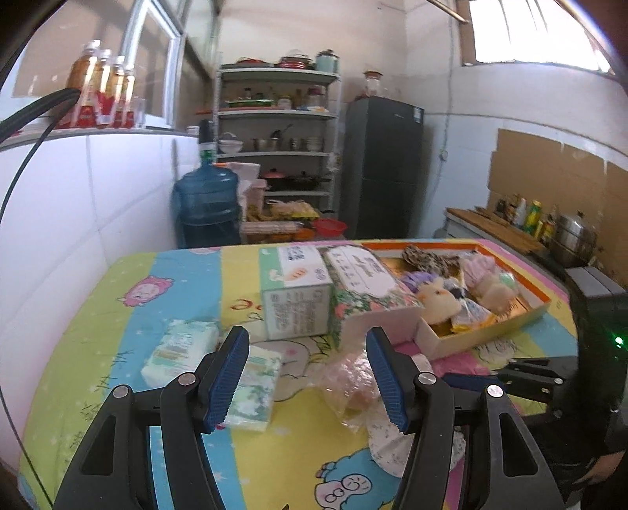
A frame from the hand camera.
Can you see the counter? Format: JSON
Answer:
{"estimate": true}
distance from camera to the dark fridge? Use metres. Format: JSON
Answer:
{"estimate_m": 1.83}
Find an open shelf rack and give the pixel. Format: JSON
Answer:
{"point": [276, 145]}
